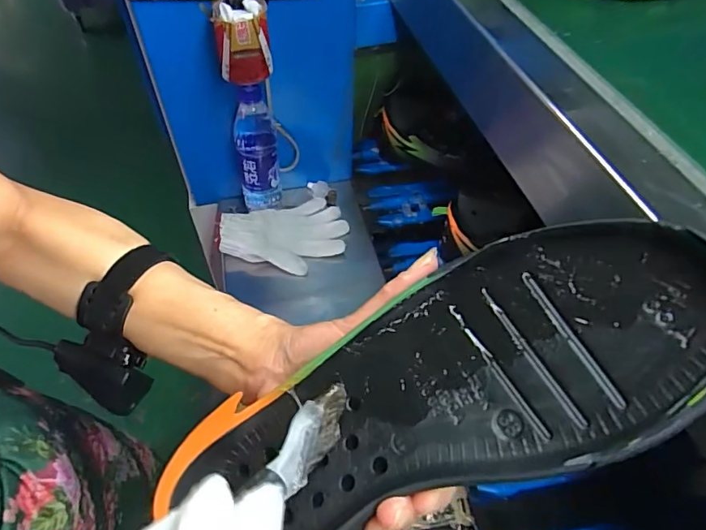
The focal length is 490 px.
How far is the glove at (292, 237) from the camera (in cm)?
75.2
